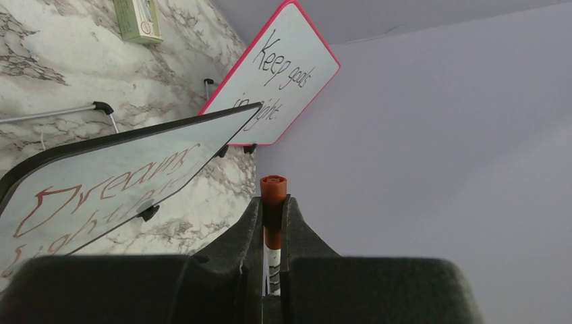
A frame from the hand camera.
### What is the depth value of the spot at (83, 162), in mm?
Approx. 163 millimeters

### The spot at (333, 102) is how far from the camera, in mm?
Approx. 847 millimeters

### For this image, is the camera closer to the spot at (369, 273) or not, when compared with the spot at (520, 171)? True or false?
True

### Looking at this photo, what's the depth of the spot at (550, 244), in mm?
Approx. 636 millimeters

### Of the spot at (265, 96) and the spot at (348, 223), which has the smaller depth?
The spot at (265, 96)

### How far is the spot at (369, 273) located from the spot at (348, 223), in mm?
Approx. 782 millimeters

